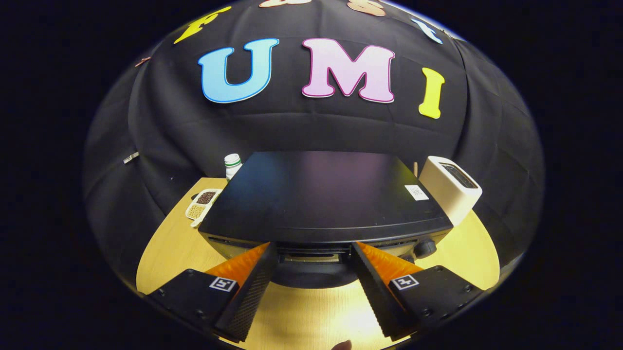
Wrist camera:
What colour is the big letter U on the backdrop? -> Light blue
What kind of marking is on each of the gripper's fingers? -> A black and white square marker
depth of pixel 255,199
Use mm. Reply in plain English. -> Pixel 255,199 is at a depth of 193 millimeters.
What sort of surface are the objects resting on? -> They are on a light, wood-coloured table with a rounded edge.
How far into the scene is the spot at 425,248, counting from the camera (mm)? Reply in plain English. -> From where the picture was taken, the spot at 425,248 is about 157 millimeters away.
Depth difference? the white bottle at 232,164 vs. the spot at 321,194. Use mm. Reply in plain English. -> The white bottle at 232,164 sits deeper in the scene than the spot at 321,194, by 166 millimeters.
